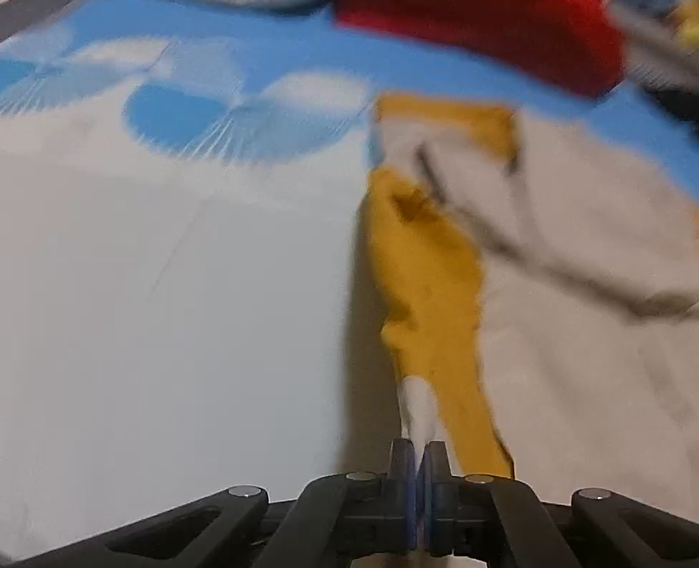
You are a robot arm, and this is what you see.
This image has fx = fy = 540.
what's the real distance the point at [92, 404] to the point at [573, 305]
Measure in millimeters.
Answer: 420 mm.
What's the depth to the point at [92, 404], in millimeters?
Answer: 315 mm.
How far apart are the point at [649, 372] and the point at [675, 126] in real space, point to point, in millimeters?
Answer: 950 mm.
